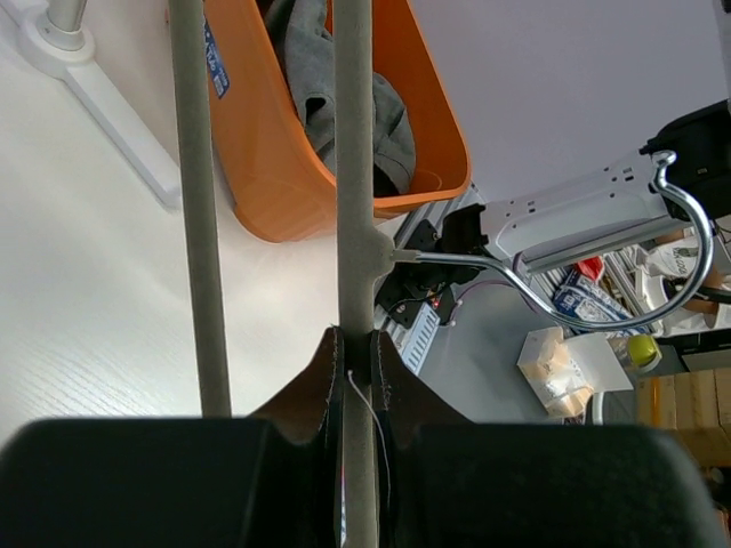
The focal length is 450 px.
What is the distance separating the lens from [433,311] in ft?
2.28

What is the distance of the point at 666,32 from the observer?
61.9 cm

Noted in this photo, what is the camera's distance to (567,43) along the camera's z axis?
2.225 feet

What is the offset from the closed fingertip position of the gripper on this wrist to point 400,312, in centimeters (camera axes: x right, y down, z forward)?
(4.8, 2.9, 47.8)

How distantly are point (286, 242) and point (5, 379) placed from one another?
0.979 feet

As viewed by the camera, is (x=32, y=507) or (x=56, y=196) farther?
(x=56, y=196)

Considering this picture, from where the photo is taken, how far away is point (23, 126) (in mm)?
381

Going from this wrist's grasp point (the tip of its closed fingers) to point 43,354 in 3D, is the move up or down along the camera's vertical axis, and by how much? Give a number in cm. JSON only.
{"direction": "down", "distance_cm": 4.1}

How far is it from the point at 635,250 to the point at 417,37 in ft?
4.39

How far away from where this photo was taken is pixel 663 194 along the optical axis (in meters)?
0.43

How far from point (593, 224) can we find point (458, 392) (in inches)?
12.80

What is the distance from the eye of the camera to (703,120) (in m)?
0.42

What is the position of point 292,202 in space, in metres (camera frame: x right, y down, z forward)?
(-0.072, -0.073, 0.431)

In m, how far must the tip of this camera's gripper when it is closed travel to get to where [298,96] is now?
0.27

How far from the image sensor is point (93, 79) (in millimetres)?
412

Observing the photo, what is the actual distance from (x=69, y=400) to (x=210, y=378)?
0.26 meters

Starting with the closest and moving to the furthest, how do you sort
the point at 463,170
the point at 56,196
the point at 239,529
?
the point at 239,529
the point at 56,196
the point at 463,170

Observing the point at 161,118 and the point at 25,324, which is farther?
the point at 161,118

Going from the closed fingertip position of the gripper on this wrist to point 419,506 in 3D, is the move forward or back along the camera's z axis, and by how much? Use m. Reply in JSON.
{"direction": "back", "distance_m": 0.117}

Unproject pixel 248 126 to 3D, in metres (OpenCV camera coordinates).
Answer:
(-0.115, -0.147, 0.428)

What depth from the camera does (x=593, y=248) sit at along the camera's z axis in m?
0.89

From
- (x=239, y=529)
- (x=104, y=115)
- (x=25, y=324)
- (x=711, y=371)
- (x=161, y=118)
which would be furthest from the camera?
(x=711, y=371)

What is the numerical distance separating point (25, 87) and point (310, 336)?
1.186 ft

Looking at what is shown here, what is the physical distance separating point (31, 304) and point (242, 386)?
0.637ft

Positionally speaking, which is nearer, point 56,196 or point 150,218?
point 56,196

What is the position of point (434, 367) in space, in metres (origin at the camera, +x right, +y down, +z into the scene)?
(0.101, 0.133, 0.665)

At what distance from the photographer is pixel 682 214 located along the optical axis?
43.7cm
